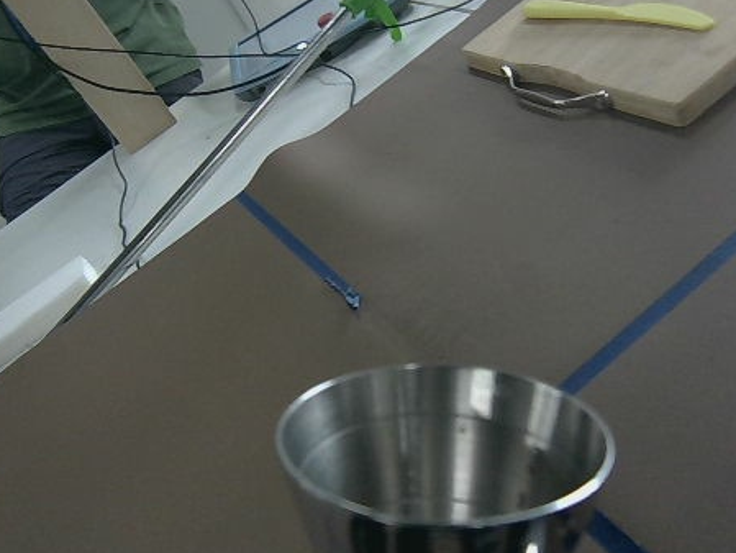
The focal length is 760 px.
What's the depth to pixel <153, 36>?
It's roughly 138.9 centimeters from the lens.
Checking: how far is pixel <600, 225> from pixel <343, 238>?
About 19.5 centimeters.
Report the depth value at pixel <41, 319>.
Looks like 89.9 centimeters.
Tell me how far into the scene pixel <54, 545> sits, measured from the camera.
Maybe 44.6 centimeters.
